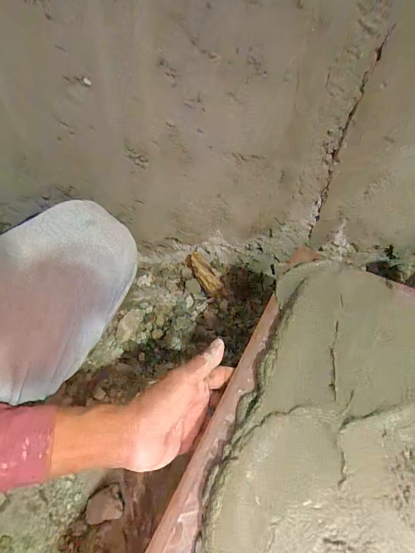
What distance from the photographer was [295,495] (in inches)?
11.27

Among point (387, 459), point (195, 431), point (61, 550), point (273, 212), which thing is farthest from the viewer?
point (273, 212)

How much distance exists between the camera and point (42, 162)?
52.1cm

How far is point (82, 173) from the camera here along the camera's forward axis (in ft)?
1.76

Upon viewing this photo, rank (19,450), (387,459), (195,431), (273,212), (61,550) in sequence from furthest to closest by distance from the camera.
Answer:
(273,212) > (61,550) > (195,431) > (387,459) > (19,450)

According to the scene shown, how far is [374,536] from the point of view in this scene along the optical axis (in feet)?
0.89

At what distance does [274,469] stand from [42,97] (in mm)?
526

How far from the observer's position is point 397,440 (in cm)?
31.7

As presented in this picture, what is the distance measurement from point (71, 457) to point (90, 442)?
1.9cm

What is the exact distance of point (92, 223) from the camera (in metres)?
0.32

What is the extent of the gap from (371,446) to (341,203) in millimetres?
420

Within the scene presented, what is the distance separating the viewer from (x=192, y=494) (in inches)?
11.32

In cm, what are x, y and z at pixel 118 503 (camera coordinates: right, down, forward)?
(-11.9, 30.6, 45.1)

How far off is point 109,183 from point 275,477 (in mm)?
472

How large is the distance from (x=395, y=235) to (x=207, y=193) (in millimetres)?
400

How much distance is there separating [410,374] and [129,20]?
472 millimetres

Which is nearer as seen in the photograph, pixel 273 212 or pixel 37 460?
pixel 37 460

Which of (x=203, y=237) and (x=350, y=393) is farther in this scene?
(x=203, y=237)

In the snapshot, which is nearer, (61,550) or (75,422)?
(75,422)

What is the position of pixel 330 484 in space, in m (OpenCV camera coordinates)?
(0.108, 0.182, 0.293)

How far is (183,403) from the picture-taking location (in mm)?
317

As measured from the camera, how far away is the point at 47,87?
44.4cm

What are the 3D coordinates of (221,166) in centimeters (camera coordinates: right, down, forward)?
(2.4, -18.2, 55.1)
